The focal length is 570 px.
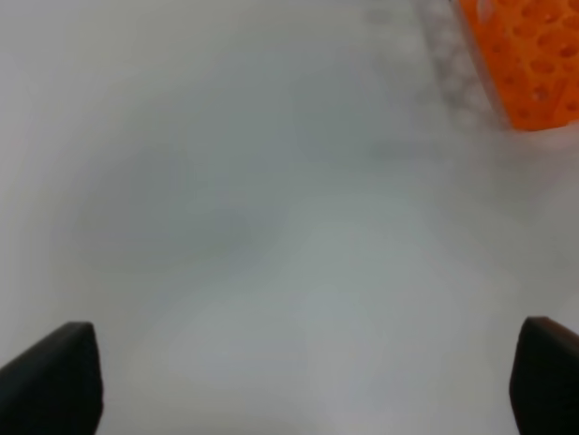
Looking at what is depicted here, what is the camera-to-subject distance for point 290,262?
0.378 metres

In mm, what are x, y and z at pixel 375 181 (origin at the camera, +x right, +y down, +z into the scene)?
(61, -26, 405)

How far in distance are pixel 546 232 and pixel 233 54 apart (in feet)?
0.903

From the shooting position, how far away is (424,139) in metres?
0.421

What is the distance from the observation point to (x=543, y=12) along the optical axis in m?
0.390

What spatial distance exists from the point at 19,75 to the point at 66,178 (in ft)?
0.404

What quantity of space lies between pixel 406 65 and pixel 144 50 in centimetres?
21.7

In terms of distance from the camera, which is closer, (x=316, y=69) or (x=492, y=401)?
(x=492, y=401)

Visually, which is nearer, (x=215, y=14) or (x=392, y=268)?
(x=392, y=268)

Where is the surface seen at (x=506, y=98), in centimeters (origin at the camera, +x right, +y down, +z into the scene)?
(15.6, -8.5, 41.4)

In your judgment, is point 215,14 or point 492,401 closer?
point 492,401

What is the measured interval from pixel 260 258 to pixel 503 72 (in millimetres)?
219

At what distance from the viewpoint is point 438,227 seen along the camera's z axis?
1.259ft

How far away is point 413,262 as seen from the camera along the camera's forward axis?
1.223 feet

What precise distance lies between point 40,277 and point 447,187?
28.3 centimetres

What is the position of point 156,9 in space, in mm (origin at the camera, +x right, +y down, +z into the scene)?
(-116, -182, 503)

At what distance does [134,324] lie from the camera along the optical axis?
36.3 centimetres

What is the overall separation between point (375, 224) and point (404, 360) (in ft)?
0.305

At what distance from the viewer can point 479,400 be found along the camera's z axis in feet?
1.080

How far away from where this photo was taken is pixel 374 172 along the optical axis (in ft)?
1.341

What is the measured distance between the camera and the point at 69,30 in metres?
0.499
